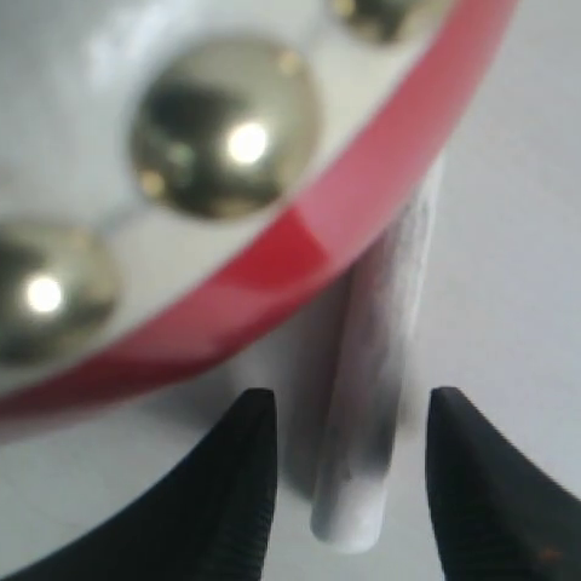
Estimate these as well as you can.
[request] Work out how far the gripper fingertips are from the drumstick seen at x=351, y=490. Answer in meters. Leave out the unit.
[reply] 0.013
